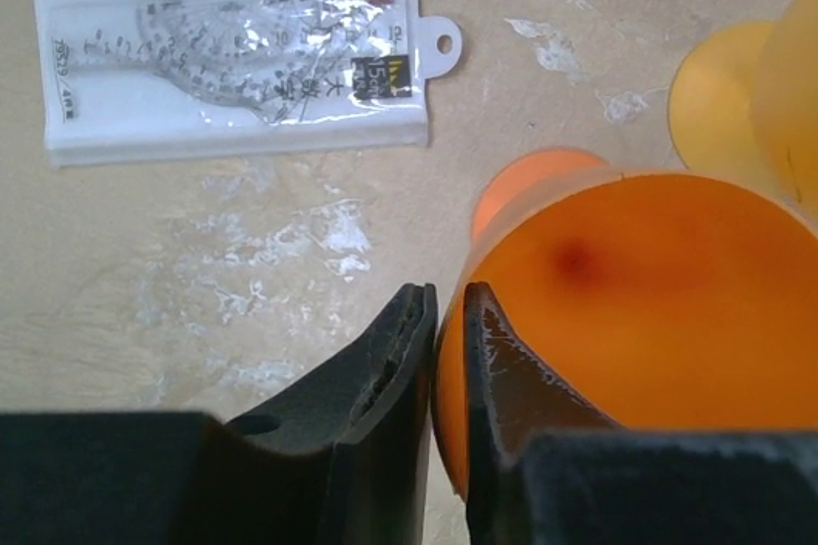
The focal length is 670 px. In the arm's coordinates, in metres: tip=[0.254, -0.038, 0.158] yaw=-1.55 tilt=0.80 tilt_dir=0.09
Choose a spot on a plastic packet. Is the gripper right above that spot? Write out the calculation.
Plastic packet: pixel (263, 59)
Spot straight below the gripper: (487, 232)
Offset right in the picture ≈ -0.098 m
Offset up in the picture ≈ 0.075 m
Picture right, in the arm's axes = (cos(yaw), sin(yaw)) = (cos(-1.55), sin(-1.55)) = (0.021, -1.000)
Picture up, in the arm's axes = (-sin(yaw), cos(yaw)) = (1.000, 0.021)
Move = offset right · picture right + offset up · picture up = -0.098 · (0.021, -1.000) + 0.075 · (1.000, 0.021) = (0.073, 0.100) m
New position = tip + move = (0.254, -0.038) + (0.073, 0.100) = (0.327, 0.062) m
Distance to move = √(0.073² + 0.100²) = 0.124 m
Lined up (within 0.02 m)? 0.124 ≥ 0.02, so no
